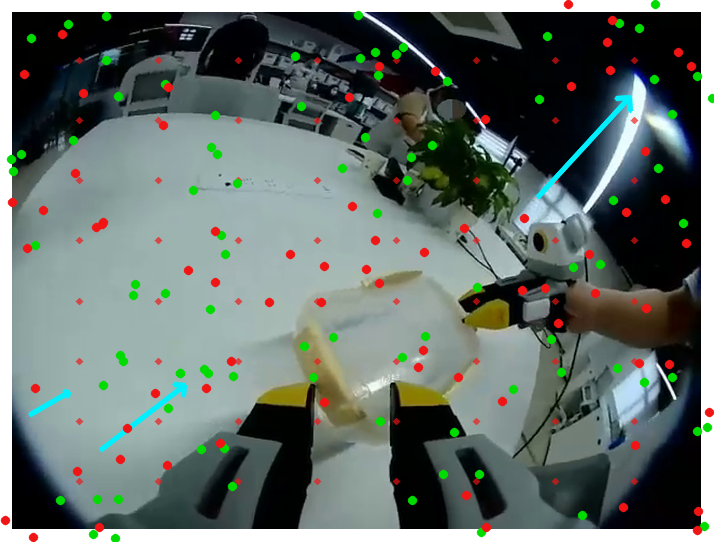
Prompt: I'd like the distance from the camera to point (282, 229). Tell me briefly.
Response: That's 29.9 cm.

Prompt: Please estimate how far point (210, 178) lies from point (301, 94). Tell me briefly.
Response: About 276.5 cm.

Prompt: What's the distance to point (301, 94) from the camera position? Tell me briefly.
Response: Approximately 205.7 cm.

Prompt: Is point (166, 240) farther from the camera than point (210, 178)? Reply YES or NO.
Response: NO.

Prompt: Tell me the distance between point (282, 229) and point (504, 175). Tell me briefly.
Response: Close to 59.9 cm.

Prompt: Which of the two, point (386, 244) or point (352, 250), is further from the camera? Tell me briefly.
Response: I think point (386, 244).

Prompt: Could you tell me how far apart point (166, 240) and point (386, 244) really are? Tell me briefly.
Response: Somewhere around 34.8 cm.

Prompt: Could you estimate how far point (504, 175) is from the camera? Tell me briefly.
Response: I'd estimate 48.3 cm.

